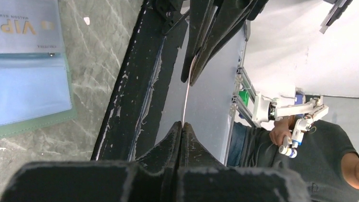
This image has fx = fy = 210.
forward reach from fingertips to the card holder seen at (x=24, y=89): 2.3 inches.
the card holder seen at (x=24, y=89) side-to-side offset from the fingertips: Left: 6.5 inches.
